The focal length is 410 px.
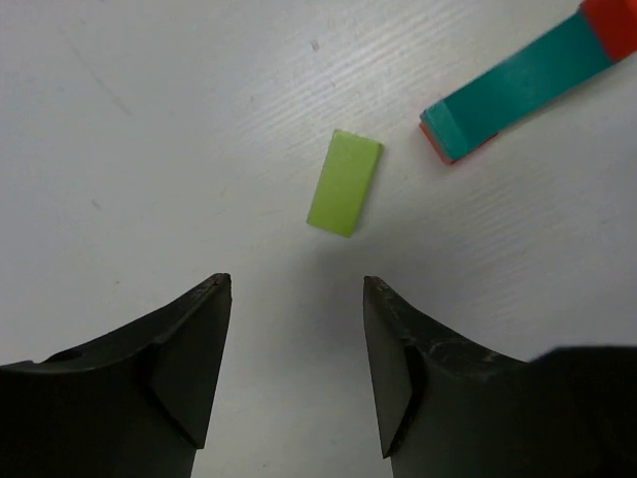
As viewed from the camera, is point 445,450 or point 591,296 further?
point 591,296

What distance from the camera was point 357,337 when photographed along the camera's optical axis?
0.804 feet

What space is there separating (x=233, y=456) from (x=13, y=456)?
264mm

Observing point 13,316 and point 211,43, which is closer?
point 211,43

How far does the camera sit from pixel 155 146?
0.24 metres

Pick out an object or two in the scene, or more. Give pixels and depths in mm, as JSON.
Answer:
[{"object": "loose lime green block", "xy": [344, 182], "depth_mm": 202}, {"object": "long teal block", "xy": [518, 87], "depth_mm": 166}]

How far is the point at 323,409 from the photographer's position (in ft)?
0.85

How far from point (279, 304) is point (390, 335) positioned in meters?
0.16

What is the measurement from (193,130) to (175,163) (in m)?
0.02

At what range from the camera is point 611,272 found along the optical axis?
0.21 meters

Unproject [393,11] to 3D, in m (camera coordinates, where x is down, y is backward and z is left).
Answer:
(-0.115, -0.204, -0.038)

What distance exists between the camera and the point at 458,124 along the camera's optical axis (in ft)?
0.54

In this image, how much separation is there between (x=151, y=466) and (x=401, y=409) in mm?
53

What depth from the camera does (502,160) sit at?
8.30 inches

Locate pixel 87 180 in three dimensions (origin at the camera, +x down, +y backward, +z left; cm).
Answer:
(-3.7, -25.1, 14.6)

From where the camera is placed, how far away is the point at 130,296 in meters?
0.26

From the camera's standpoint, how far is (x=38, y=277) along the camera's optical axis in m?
0.27

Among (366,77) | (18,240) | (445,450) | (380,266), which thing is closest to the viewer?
(445,450)
